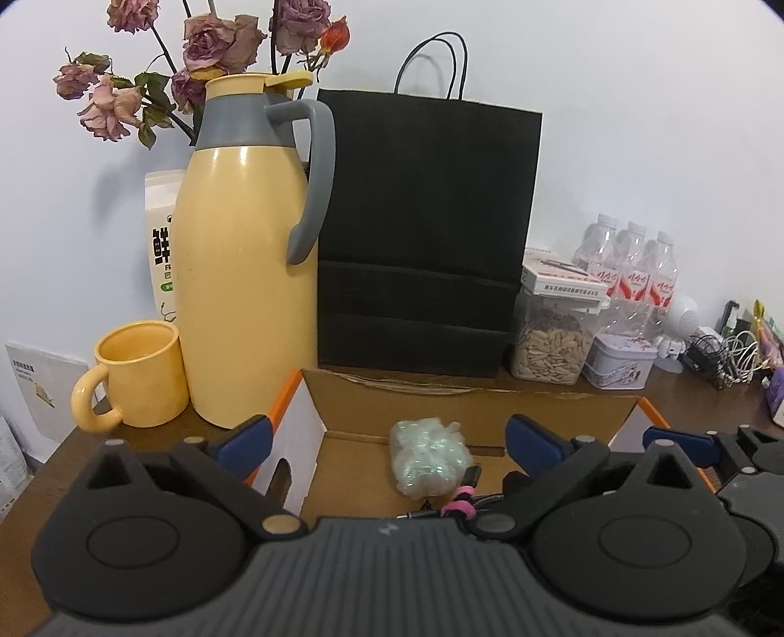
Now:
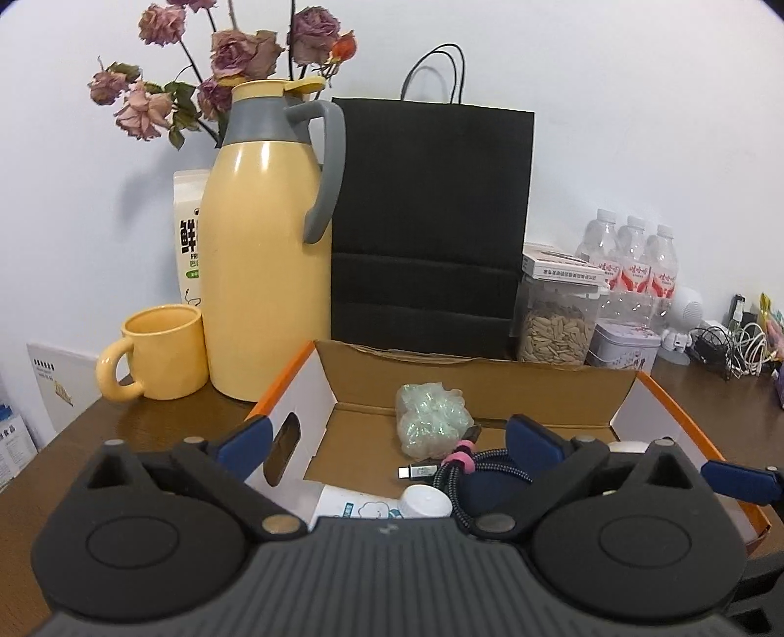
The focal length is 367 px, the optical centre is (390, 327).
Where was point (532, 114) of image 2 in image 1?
[540, 115]
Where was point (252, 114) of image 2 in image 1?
[228, 114]
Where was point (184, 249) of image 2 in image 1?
[158, 259]
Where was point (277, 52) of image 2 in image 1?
[258, 39]
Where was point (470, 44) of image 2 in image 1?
[472, 36]
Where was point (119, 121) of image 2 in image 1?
[83, 122]
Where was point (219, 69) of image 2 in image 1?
[192, 60]
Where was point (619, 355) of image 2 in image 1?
[615, 368]
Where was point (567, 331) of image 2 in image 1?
[564, 345]
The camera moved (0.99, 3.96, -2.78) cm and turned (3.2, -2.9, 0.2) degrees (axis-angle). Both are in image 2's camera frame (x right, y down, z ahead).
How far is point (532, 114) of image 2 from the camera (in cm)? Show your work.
In image 1: (540, 115)
Lens distortion: too large to triangulate
Estimated depth ≈ 35.5 cm
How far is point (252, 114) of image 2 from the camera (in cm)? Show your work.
In image 1: (228, 114)
Lens distortion: too large to triangulate
Estimated depth ≈ 27.7 cm
